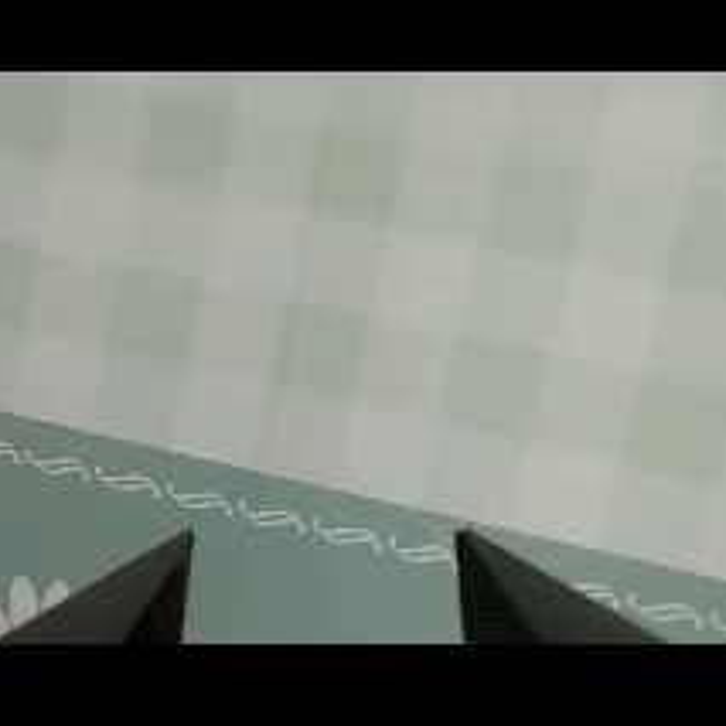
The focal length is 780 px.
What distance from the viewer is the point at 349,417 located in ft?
1.15

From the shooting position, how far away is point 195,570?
35.6 centimetres

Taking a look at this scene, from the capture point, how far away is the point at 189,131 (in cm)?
35.0

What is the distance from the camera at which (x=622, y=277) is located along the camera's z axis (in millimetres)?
340

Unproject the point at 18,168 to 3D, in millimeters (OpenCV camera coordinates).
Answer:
(-159, -90, 358)

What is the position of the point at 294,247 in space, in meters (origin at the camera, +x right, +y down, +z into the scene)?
(-0.030, -0.052, 0.349)

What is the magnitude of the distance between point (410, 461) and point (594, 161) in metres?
0.15

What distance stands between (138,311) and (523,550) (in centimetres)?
20.5

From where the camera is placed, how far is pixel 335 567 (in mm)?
351

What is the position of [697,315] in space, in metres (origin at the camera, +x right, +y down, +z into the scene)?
(0.139, -0.020, 0.338)

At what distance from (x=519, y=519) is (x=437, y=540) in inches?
1.45

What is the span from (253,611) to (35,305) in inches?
6.94

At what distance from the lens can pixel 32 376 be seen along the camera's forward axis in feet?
1.19

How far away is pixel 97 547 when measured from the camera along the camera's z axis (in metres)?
0.36

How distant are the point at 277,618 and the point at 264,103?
0.760 ft

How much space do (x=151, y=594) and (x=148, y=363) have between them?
216 millimetres

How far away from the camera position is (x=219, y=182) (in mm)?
351

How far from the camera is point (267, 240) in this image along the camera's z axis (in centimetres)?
35.0
